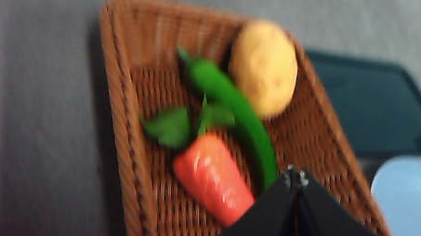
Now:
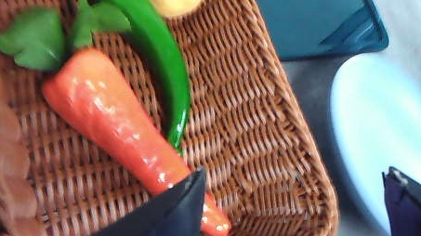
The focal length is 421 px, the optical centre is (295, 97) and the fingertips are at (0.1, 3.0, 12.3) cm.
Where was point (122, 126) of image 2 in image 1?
[228, 193]
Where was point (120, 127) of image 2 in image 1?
[226, 194]
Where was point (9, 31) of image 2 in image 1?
[154, 120]
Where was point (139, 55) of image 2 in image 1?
[240, 145]
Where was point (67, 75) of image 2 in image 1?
[193, 152]
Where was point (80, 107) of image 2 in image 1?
[200, 176]
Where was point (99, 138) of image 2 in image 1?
[210, 202]
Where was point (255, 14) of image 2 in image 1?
[329, 114]
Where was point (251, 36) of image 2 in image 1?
[326, 131]
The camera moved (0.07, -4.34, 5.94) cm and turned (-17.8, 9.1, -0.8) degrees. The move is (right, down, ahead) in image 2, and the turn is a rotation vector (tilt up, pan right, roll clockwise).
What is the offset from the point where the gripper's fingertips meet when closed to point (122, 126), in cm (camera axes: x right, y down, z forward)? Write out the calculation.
In image 1: (228, 193)
Lens distortion: small
With the camera's turn undone = (228, 193) rotated by (17.8, -9.1, 0.8) degrees = (158, 60)
Disparity in y = 60 - 126 = -66 px
Pixels from centre = 60 - 97 = -37 px
Depth = (focal length * move down - pixels from centre * move ahead) / disparity = (421 * (-4.34) - (-37) * 5.94) / (-66) = (-1827.14 - (-219.78)) / (-66) = -1607.36 / (-66) = 24.4 cm
Right of the camera = (x - centre x) * depth / focal length = (122 - 295) * 24.4 / 421 = -10.0 cm
Down from the camera = (y - centre y) * depth / focal length = (126 - 97) * 24.4 / 421 = 1.7 cm
Offset = (right, down, depth) - fingertips = (-10.0, 1.7, 24.4) - (0.1, 3.0, 12.3) = (-10.1, -1.3, 12.1) cm
Would closing now pinch that exact spot? no
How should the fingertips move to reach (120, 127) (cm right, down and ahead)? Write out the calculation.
In image 1: (226, 194)
Lens distortion: small
With the camera's turn undone = (226, 194) rotated by (17.8, -9.1, 0.8) degrees = (156, 61)
Disparity in y = 61 - 127 = -66 px
Pixels from centre = 61 - 97 = -36 px
Depth = (focal length * move down - pixels from centre * move ahead) / disparity = (421 * (-4.34) - (-36) * 5.94) / (-66) = (-1827.14 - (-213.84)) / (-66) = -1613.3 / (-66) = 24.4 cm
Right of the camera = (x - centre x) * depth / focal length = (120 - 295) * 24.4 / 421 = -10.1 cm
Down from the camera = (y - centre y) * depth / focal length = (127 - 97) * 24.4 / 421 = 1.7 cm
Offset = (right, down, depth) - fingertips = (-10.1, 1.7, 24.4) - (0.1, 3.0, 12.3) = (-10.2, -1.3, 12.1) cm
Would closing now pinch that exact spot? no
